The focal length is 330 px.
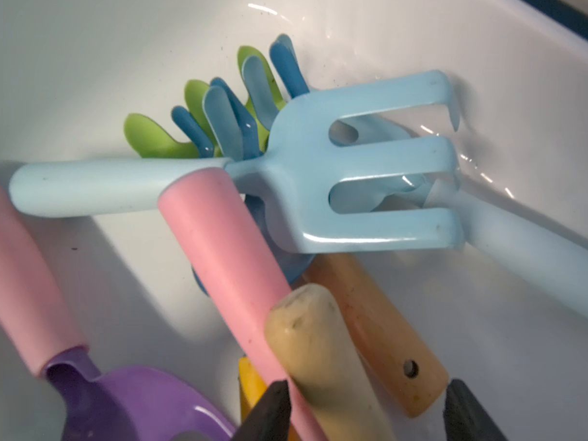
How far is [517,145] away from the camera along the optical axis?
129mm

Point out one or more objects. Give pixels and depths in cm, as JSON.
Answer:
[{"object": "cream wooden-handled hand rake", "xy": [312, 327], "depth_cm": 8.7}, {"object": "white plastic storage box", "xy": [548, 95], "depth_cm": 11.1}]

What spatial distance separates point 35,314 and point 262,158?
0.325 ft

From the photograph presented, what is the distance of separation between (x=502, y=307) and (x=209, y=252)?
0.127 meters

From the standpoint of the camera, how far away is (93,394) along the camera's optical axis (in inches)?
5.49

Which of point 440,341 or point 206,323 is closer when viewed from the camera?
point 440,341

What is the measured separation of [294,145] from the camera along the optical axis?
13.6 cm

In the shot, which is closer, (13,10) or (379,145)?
(379,145)

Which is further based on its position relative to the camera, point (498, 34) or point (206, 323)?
point (206, 323)

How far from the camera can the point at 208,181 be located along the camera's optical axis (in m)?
0.117

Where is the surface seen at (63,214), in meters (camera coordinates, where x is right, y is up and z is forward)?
(-0.098, 0.002, 0.167)

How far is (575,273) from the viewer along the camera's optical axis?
11.4 centimetres

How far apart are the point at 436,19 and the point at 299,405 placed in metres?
0.147

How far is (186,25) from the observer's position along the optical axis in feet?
0.603

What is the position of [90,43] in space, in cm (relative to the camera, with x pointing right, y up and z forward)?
(-9.0, 7.6, 17.2)

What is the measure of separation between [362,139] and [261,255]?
0.067 metres

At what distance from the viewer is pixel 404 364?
0.401 feet

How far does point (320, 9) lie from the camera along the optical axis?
170 millimetres
